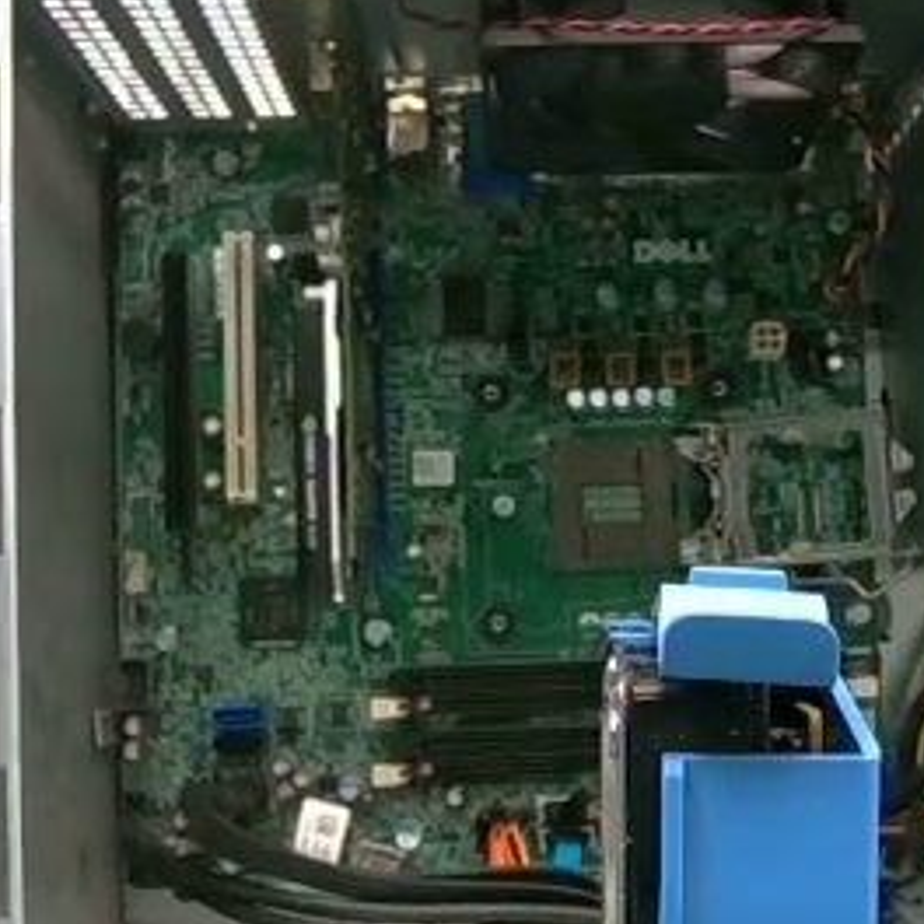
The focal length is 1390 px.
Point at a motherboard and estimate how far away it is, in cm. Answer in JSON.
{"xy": [446, 407], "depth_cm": 45.1}
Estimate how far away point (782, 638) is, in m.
0.12
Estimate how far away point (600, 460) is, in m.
0.45
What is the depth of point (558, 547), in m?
0.45
